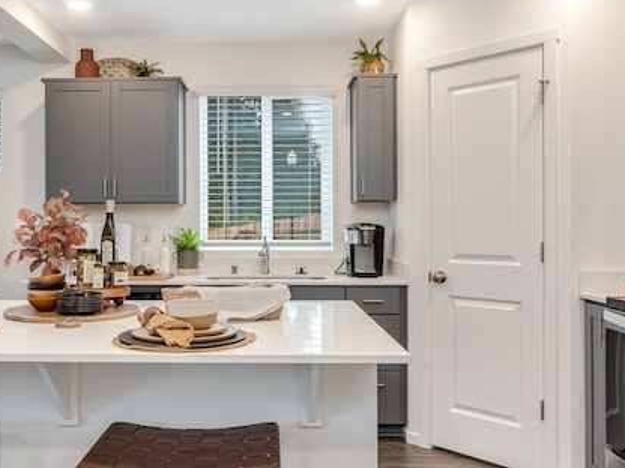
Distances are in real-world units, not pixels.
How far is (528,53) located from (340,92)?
1.48m

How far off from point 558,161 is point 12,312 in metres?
2.57

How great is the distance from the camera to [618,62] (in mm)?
2880

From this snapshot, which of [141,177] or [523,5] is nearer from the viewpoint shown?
[523,5]

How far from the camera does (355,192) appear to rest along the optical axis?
13.0 ft

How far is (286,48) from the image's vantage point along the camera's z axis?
13.7ft

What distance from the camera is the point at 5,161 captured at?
4.02 m

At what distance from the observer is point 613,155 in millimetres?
2880

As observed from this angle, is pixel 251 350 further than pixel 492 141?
No

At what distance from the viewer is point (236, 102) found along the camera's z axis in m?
4.21

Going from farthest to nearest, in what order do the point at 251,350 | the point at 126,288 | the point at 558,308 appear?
the point at 558,308 > the point at 126,288 > the point at 251,350

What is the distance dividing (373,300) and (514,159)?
1144 mm

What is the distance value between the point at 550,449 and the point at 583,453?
143mm

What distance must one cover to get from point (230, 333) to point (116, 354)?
12.9 inches

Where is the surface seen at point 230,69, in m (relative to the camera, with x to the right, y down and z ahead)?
(-0.62, -1.23, 4.15)

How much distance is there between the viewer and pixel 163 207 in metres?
4.10

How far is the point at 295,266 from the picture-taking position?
4.17 m

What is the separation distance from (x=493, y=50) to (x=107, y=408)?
2618 mm

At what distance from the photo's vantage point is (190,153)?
4145 millimetres

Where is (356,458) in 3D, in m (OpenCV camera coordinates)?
(0.13, 0.70, 1.77)

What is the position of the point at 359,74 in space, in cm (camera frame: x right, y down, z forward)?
(32, -110, 391)

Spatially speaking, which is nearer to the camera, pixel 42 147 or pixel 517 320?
pixel 517 320

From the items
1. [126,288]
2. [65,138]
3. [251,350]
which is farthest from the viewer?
[65,138]
